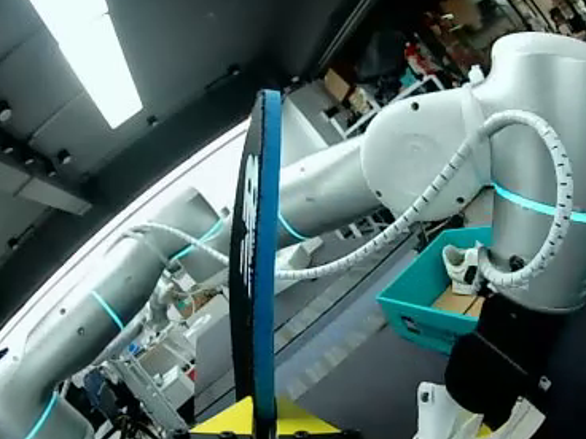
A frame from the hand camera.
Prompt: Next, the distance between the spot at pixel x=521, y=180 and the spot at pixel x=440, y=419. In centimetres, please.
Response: about 25.1 cm

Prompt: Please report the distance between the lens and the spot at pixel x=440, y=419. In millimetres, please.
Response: about 280 mm

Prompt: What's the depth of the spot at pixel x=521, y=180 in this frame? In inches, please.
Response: about 7.3 in

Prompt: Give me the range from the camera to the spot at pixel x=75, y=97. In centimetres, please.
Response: about 270.8 cm

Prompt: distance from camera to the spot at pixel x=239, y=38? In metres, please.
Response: about 4.173 m

